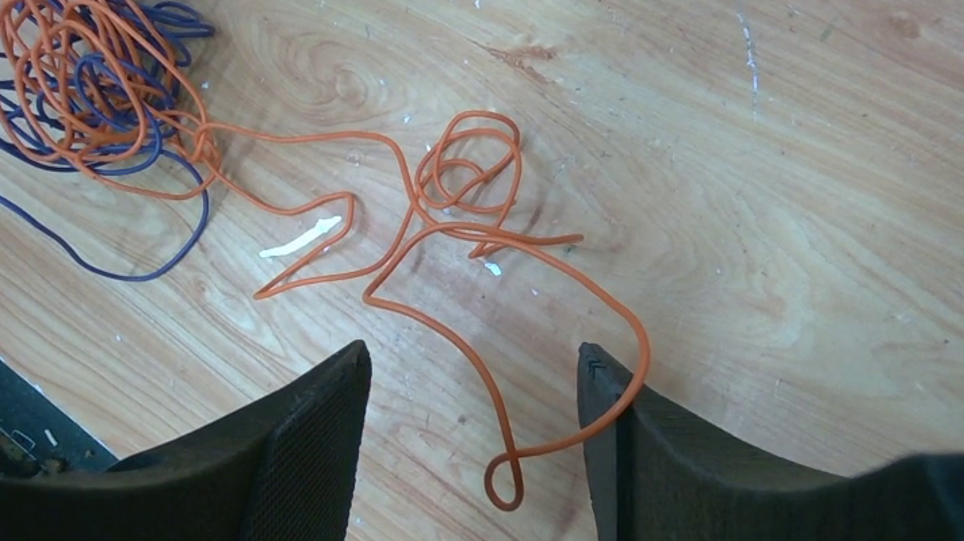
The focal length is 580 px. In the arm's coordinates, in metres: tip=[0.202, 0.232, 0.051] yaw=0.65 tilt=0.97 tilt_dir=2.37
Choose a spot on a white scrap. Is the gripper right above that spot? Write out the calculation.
White scrap: at (325, 223)
Going straight down, the gripper lands at: (507, 353)
Error right in the picture ~ -0.065 m
Error up in the picture ~ 0.045 m
Picture right, in the arm's axes = (cos(yaw), sin(yaw)) = (cos(0.65), sin(0.65)) = (0.796, 0.605)
Picture up, in the arm's axes = (-sin(yaw), cos(yaw)) = (-0.605, 0.796)
Move = error right * picture right + error up * picture up = -0.065 * (0.796, 0.605) + 0.045 * (-0.605, 0.796) = (-0.079, -0.004) m
Target = tip + move = (0.202, 0.232) + (-0.079, -0.004) = (0.123, 0.228) m
Length of the move = sqrt((-0.079)**2 + (-0.004)**2) = 0.079 m
Lined up (within 0.02 m)? 0.079 >= 0.02, so no
